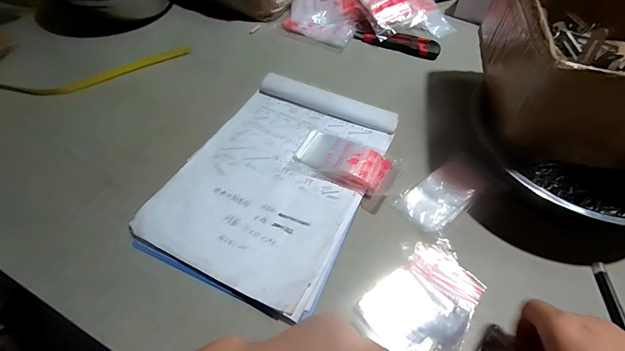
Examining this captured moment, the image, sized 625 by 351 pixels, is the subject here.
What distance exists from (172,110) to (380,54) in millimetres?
366

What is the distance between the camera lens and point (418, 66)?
568mm

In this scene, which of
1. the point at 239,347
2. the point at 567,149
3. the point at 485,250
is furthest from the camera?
the point at 485,250

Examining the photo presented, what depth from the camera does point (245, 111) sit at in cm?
47.8

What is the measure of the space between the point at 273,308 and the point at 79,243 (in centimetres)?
22.6

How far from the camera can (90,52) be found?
58.4 cm

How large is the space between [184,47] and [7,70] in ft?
0.905

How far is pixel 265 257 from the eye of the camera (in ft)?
1.139

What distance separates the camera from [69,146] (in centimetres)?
46.3

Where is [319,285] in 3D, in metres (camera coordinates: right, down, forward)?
(0.007, 0.113, 0.334)

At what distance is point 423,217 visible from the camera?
382 millimetres

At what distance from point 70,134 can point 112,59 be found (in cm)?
20.2

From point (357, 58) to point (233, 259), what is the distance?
1.339 feet

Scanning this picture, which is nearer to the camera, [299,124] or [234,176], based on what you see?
[234,176]

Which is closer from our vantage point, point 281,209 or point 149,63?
point 281,209

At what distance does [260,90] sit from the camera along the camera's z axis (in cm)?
49.8

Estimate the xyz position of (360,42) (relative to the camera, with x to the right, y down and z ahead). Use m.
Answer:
(0.090, -0.248, 0.609)

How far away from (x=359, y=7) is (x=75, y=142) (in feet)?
1.706

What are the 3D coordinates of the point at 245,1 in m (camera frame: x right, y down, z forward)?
(-0.124, -0.325, 0.611)

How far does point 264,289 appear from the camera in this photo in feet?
1.067

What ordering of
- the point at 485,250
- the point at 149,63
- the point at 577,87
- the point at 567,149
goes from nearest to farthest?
1. the point at 577,87
2. the point at 567,149
3. the point at 485,250
4. the point at 149,63

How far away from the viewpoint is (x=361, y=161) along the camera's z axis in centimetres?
40.3

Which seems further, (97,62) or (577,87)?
(97,62)
